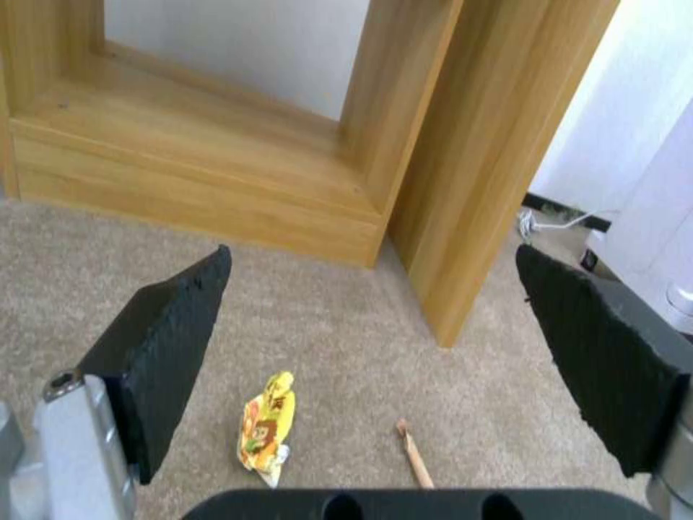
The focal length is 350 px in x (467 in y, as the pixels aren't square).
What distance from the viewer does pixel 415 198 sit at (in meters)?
0.724

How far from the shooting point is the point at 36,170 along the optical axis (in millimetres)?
488

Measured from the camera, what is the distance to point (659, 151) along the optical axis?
0.991m

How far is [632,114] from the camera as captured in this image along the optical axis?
131.4 centimetres

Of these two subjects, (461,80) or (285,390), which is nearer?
(285,390)

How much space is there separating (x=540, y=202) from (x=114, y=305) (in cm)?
147.1

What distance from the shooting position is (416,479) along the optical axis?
419mm

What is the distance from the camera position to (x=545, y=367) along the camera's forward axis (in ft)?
2.233

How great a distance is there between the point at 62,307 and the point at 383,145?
0.525 meters

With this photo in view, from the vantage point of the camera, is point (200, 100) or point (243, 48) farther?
point (243, 48)

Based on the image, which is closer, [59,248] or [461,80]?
[59,248]

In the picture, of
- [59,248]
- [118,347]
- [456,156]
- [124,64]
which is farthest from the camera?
[124,64]

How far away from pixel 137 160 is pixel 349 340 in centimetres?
37.6

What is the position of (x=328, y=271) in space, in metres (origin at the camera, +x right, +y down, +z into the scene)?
(-0.036, 0.016, 0.642)

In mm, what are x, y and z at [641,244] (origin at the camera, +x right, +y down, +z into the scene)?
(850, -35, 1000)

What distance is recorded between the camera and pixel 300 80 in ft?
3.223

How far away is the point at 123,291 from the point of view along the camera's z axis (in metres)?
0.453

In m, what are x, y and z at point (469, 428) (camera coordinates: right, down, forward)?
(0.177, 0.183, 0.505)

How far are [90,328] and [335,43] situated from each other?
79.7 cm

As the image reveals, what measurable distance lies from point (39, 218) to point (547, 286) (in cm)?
62.5

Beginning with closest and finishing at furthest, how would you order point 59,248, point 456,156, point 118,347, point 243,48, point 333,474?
point 118,347, point 333,474, point 59,248, point 456,156, point 243,48

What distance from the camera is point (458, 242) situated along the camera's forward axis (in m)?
0.588

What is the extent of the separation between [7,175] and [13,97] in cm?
8.2
